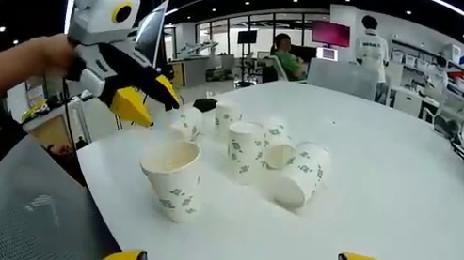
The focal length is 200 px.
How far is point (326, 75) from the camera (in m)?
1.042
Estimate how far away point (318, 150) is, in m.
0.275
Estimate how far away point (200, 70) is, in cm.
461.4
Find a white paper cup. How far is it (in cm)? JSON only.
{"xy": [166, 175], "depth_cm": 19.5}
